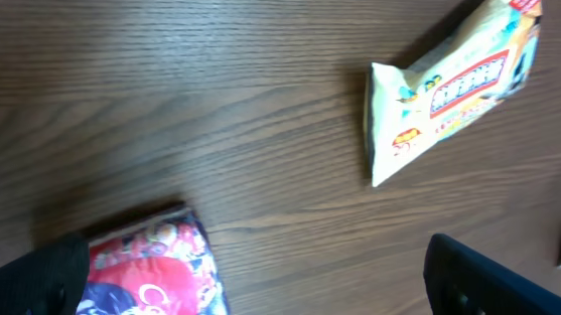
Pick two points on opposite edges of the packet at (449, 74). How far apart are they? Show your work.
True size ≈ 20.0 cm
Endpoints: (365, 131), (541, 13)
Apparent size = √((541 - 365)² + (131 - 13)²) = 212 px
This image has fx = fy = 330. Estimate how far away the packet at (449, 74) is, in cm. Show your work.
Distance from the camera = focal length · true size / apparent size = 330 · 20.0 / 212 = 31.1 cm
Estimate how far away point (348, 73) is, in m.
0.303
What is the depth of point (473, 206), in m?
0.414
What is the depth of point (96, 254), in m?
0.217
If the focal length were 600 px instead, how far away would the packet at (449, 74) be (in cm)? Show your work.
Distance from the camera = focal length · true size / apparent size = 600 · 20.0 / 212 = 56.6 cm
